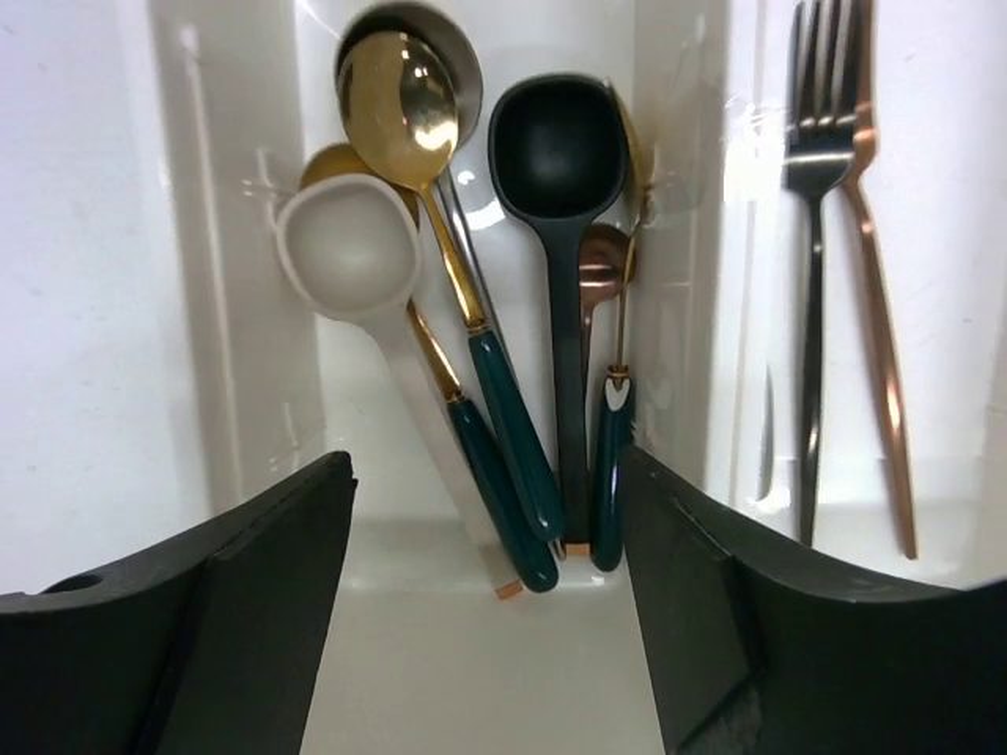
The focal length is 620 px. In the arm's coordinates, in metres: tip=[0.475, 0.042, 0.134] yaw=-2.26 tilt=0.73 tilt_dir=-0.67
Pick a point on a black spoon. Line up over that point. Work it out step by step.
Black spoon: at (557, 137)
Going straight down, the gripper lands at: (496, 402)
Gap right in the image ≈ 0.022 m
Gap up in the image ≈ 0.090 m
Image right, in the arm's axes = (cos(yaw), sin(yaw)) = (cos(-2.26), sin(-2.26)) = (-0.636, -0.772)
Image up, in the arm's axes = (-sin(yaw), cos(yaw)) = (0.772, -0.636)
Move = gap right * image right + gap up * image up = 0.022 * (-0.636, -0.772) + 0.090 * (0.772, -0.636) = (0.055, -0.074) m
Goal = tip + move = (0.475, 0.042) + (0.055, -0.074) = (0.530, -0.032) m
Length of the move = sqrt(0.055^2 + (-0.074)^2) = 0.092 m
Lined up before moving (within 0.02 m)? 0.092 >= 0.02, so no
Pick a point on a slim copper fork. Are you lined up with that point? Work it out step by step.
Slim copper fork: at (889, 405)
Going straight down, the gripper lands at: (496, 402)
Gap right in the image ≈ 0.154 m
Gap up in the image ≈ -0.004 m
Image right, in the arm's axes = (cos(yaw), sin(yaw)) = (cos(-2.26), sin(-2.26)) = (-0.636, -0.772)
Image up, in the arm's axes = (-sin(yaw), cos(yaw)) = (0.772, -0.636)
Move = gap right * image right + gap up * image up = 0.154 * (-0.636, -0.772) + (-0.004) * (0.772, -0.636) = (-0.101, -0.116) m
Goal = tip + move = (0.475, 0.042) + (-0.101, -0.116) = (0.374, -0.074) m
Length of the move = sqrt((-0.101)^2 + (-0.116)^2) = 0.154 m
Lined up (within 0.02 m)? 0.154 >= 0.02, so no
